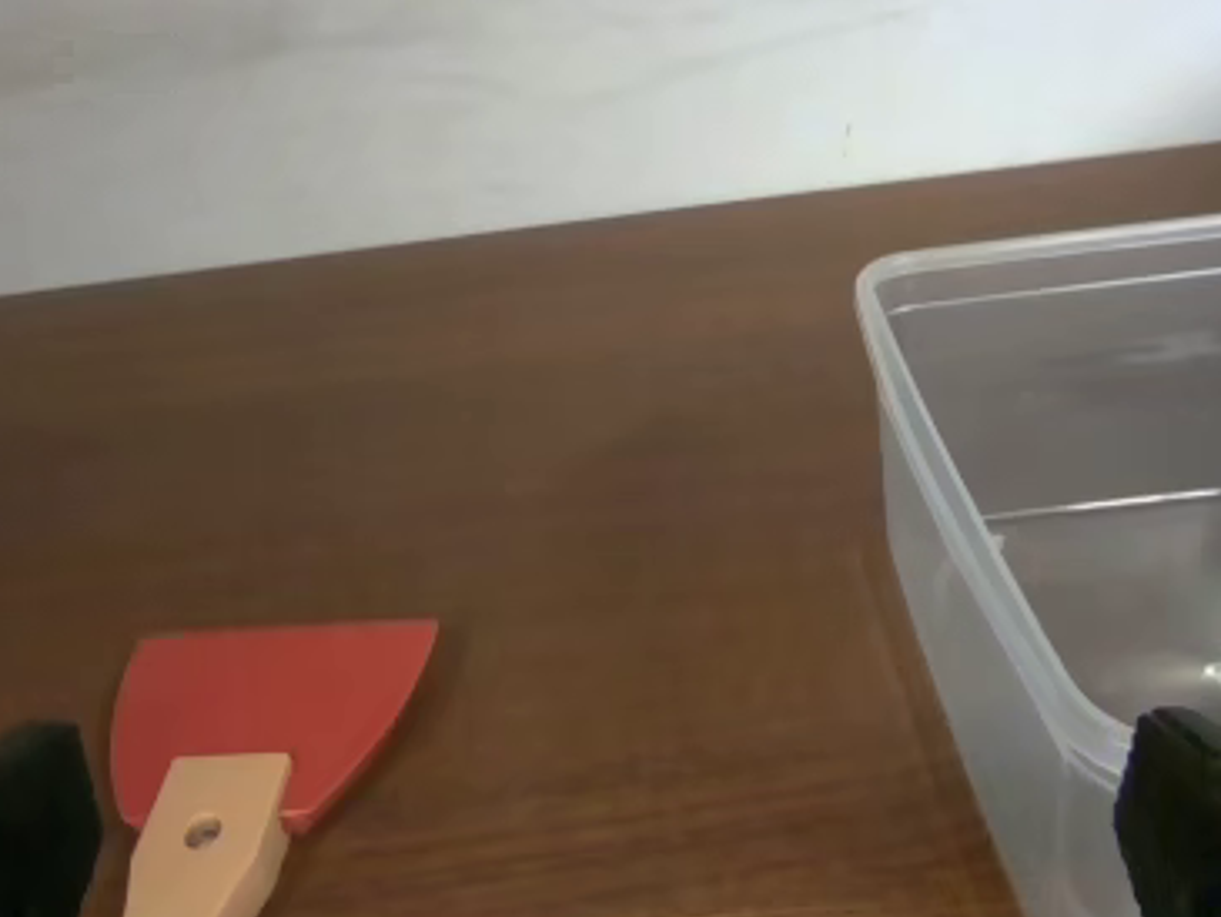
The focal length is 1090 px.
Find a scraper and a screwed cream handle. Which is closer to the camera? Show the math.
Scraper: pixel (259, 707), depth ~ 31.3 cm
Screwed cream handle: pixel (215, 838), depth ~ 27.7 cm
Comparison: 27.7 < 31.3
Answer: screwed cream handle
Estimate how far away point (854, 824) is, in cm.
27.6
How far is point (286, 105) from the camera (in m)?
0.58
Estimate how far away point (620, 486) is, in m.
0.41
